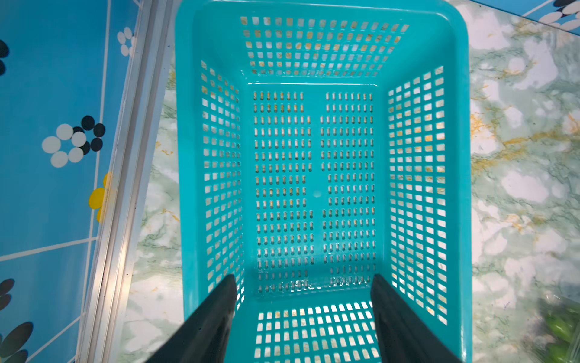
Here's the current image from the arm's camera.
To aim the arm at the teal perforated basket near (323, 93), jog it 34mm to the right and 50mm up.
